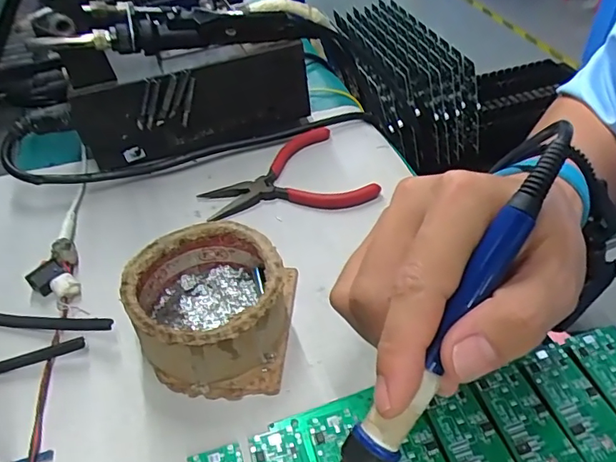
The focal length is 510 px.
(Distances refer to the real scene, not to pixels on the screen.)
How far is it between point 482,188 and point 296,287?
0.153 meters

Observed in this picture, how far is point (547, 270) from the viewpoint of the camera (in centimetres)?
18.7

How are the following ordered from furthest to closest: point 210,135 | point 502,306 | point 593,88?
point 210,135, point 593,88, point 502,306

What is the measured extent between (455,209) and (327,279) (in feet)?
0.480

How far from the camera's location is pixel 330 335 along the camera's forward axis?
294 mm

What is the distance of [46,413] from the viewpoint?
26.1 centimetres

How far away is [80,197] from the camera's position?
375 mm

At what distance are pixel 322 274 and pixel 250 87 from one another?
16.5cm

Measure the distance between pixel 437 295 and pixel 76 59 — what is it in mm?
298

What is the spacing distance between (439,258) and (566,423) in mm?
127

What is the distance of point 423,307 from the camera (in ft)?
0.578

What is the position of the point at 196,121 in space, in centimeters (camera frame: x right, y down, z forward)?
(-8.7, -8.5, 39.4)

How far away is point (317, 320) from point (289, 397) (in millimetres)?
51

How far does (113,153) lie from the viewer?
394 millimetres

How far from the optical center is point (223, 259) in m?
0.319

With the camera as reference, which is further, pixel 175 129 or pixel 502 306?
pixel 175 129

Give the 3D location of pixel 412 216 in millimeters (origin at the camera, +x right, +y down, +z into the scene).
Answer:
(42, -6, 204)

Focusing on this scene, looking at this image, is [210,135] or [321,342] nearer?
[321,342]

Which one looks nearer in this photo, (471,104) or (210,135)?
(210,135)

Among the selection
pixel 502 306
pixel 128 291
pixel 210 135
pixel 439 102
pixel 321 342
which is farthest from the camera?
pixel 439 102

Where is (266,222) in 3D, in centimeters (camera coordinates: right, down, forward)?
(-2.9, -0.6, 36.3)

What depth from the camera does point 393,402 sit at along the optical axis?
171 millimetres

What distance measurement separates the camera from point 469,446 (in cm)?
23.5
